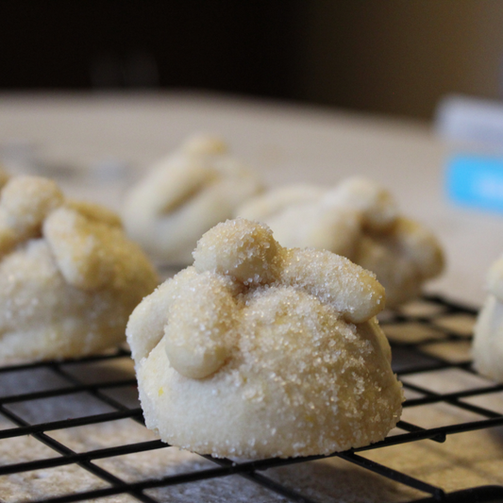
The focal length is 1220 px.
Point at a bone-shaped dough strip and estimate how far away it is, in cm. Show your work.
Location: (334, 282)
Edge pixels: (282, 256), (383, 307)
Apparent size = sqrt((383 - 282)^2 + (307 - 256)^2) = 113 px
Physical size ≈ 2.9 cm
Depth = focal length * physical size / apparent size = 1220 * 2.9 / 113 = 31.3 cm
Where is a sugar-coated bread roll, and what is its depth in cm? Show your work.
Location: (264, 351)
Edge pixels: (128, 326), (394, 376)
Apparent size = sqrt((394 - 128)^2 + (376 - 326)^2) = 271 px
Physical size ≈ 6.7 cm
Depth = focal length * physical size / apparent size = 1220 * 6.7 / 271 = 30.2 cm
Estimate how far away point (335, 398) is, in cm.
29.8
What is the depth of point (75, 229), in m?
0.379
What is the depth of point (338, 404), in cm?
29.9
